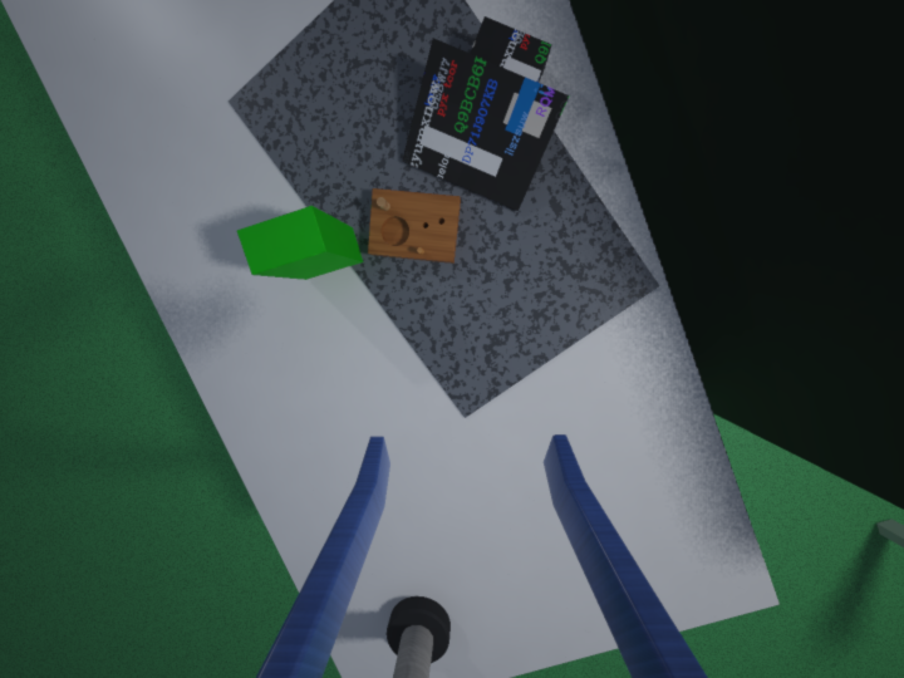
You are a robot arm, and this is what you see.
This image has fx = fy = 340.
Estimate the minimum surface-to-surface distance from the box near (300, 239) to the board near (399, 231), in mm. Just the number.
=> 14
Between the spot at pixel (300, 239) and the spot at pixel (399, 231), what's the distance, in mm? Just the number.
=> 125
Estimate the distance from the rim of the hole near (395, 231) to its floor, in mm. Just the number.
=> 10
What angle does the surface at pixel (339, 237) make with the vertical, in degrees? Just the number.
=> 0
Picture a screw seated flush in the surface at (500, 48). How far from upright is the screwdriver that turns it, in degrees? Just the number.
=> 0
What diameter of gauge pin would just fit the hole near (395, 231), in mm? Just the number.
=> 34
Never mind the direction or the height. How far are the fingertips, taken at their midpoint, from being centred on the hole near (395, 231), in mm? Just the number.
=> 165
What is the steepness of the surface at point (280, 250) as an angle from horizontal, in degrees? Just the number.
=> 0
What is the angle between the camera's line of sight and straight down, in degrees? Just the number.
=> 9
